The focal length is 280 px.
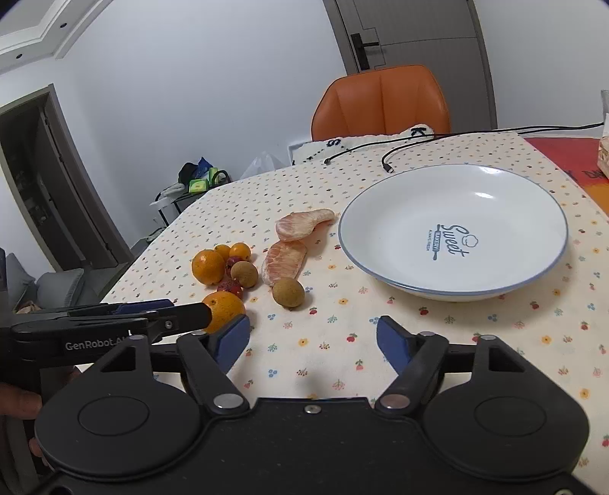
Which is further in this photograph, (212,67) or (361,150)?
(212,67)

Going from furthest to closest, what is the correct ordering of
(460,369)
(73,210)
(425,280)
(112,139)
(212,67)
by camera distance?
(73,210) > (112,139) > (212,67) > (425,280) > (460,369)

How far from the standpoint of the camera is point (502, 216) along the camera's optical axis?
0.775 feet

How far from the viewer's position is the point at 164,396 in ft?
0.173

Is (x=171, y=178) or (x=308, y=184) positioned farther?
(x=171, y=178)

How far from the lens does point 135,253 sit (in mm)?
2478

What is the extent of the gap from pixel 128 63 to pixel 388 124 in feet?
6.861

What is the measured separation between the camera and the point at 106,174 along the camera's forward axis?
2.147 meters

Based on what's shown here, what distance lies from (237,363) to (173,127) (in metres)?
2.147

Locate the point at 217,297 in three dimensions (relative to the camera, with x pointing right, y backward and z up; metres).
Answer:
(-0.080, -0.225, -0.039)

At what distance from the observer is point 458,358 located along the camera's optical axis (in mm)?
82

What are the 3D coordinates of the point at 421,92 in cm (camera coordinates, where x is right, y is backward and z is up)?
(32.4, -71.0, 47.5)

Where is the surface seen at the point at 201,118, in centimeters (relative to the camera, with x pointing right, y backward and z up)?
(-79.3, -174.6, 94.4)

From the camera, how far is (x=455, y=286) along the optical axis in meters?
0.198

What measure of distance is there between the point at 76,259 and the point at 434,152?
392.9 centimetres

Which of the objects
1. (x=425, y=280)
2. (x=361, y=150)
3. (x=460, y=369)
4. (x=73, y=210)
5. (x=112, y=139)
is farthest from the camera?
(x=73, y=210)

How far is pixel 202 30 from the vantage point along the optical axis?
134.5 centimetres

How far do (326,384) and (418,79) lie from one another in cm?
87.3

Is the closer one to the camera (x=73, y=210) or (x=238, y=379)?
(x=238, y=379)

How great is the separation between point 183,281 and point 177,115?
194.3 centimetres

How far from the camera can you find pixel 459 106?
1.407 m

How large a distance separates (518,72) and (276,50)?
1374mm

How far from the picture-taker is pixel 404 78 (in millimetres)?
747
